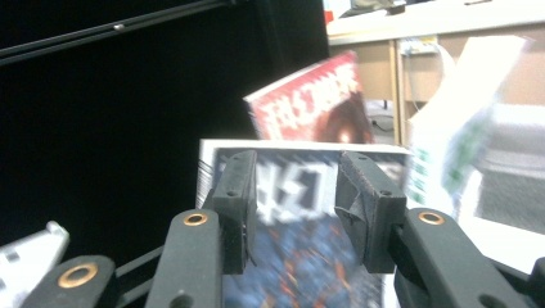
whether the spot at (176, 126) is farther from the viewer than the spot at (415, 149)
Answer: Yes.
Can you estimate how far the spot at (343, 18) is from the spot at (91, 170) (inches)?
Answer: 64.5 inches.
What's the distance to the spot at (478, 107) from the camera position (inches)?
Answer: 7.2 inches.
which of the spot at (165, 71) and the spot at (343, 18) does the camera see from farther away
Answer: The spot at (343, 18).
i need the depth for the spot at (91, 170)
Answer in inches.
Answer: 41.4 inches.
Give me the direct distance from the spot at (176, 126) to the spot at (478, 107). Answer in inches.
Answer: 47.6 inches.
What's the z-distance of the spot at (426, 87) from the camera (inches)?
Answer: 57.5 inches.
